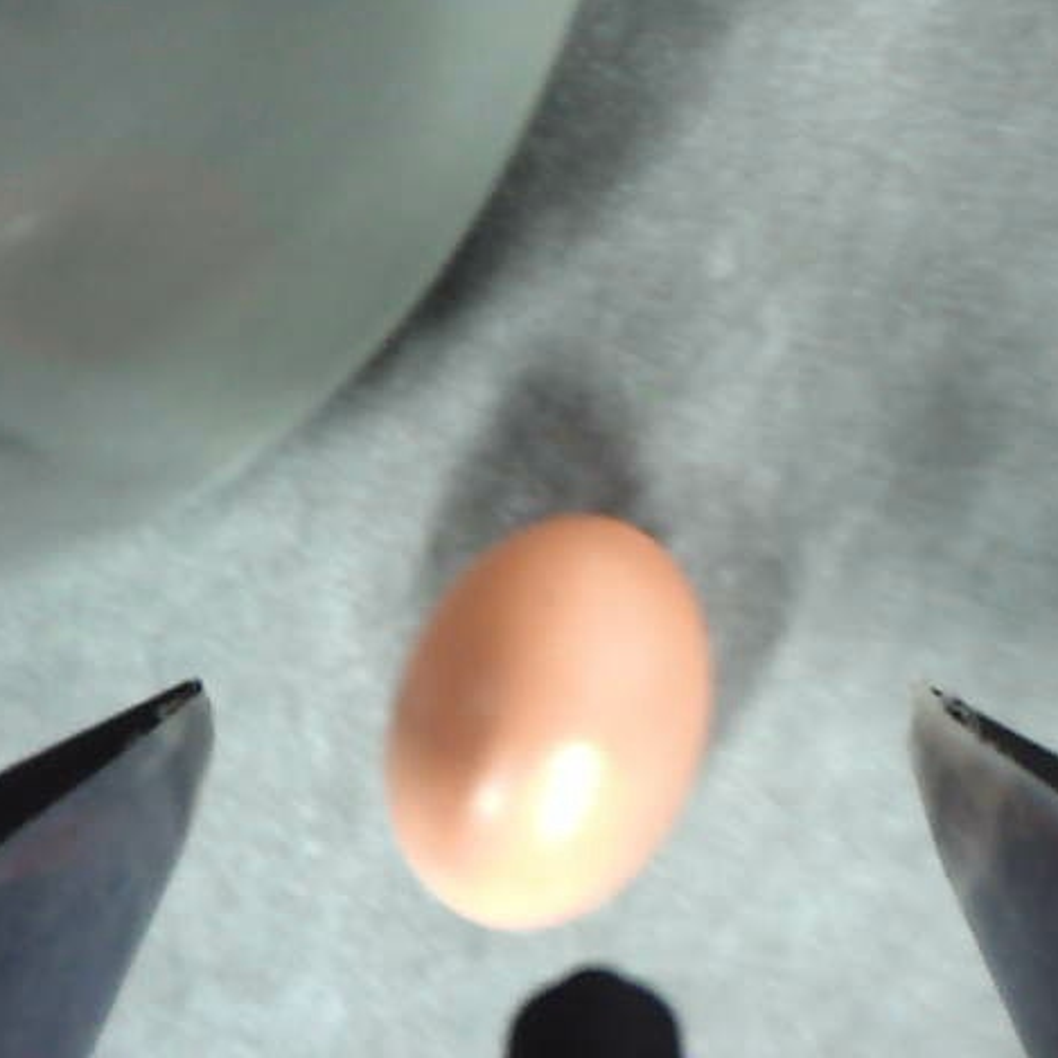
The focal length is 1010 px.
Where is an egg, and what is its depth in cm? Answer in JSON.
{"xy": [551, 709], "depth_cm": 12.9}
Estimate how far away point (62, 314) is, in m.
0.138
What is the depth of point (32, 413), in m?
0.133
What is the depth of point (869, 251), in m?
0.152
